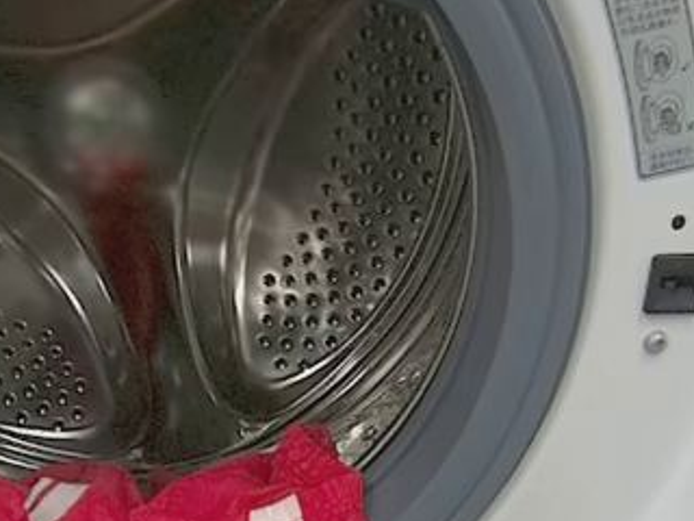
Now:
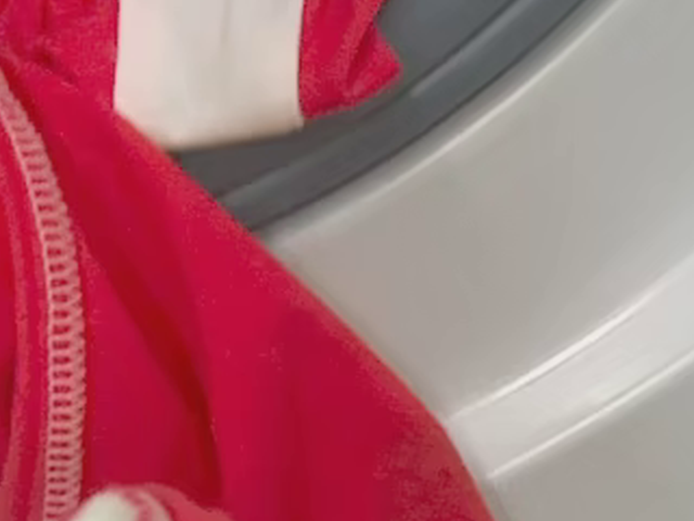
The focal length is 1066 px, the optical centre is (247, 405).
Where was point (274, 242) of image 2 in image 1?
out of view
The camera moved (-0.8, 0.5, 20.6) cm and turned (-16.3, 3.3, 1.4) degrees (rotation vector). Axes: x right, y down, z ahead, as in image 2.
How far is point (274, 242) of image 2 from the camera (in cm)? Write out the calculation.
In image 1: out of view, so can't triangulate
Depth by eye ≈ 20.2 cm
